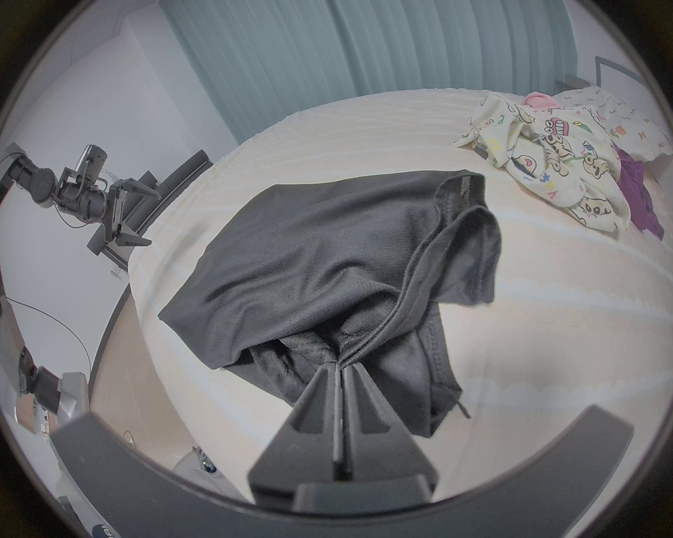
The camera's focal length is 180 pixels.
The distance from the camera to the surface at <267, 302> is 13.0cm.
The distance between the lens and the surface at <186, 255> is 28.3cm.
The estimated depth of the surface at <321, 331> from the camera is 11.1cm.
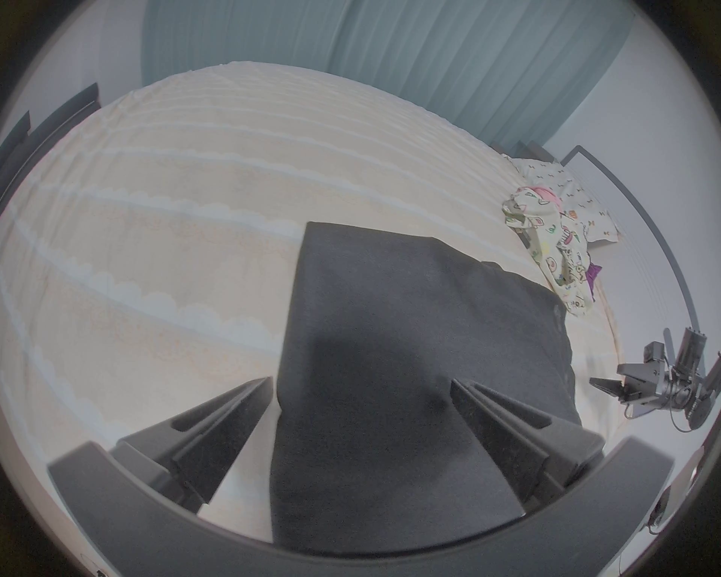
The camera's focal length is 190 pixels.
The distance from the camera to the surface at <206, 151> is 14.4cm.
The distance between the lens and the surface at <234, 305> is 9.7cm.
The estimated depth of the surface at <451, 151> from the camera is 39.7cm.
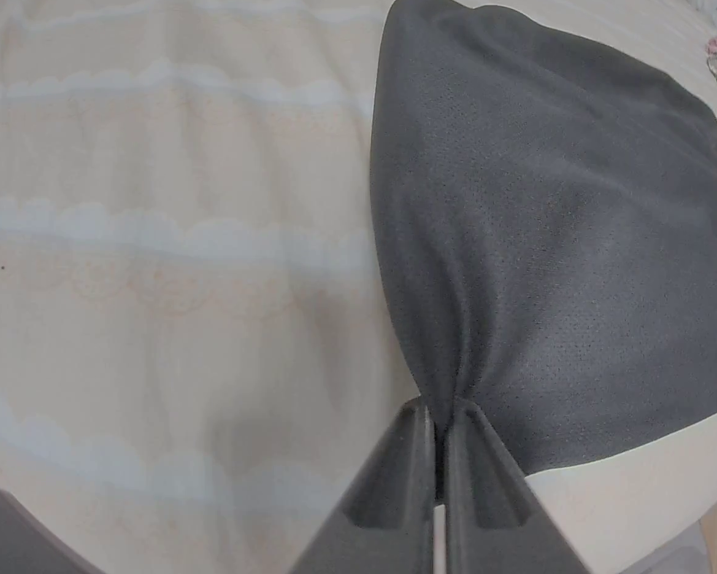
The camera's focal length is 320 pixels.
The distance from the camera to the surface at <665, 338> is 10.5cm.
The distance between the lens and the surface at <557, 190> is 11.3cm.
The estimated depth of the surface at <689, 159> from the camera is 12.4cm.
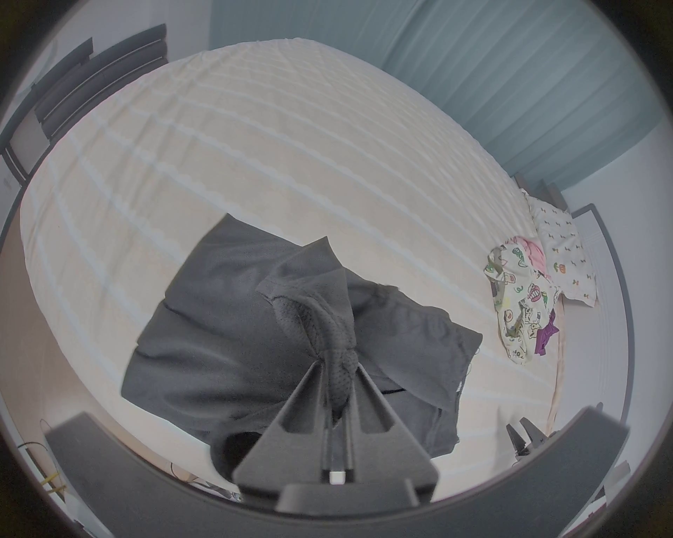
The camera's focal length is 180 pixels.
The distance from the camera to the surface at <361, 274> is 22.2cm.
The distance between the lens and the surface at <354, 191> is 26.0cm.
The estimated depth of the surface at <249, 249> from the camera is 16.7cm.
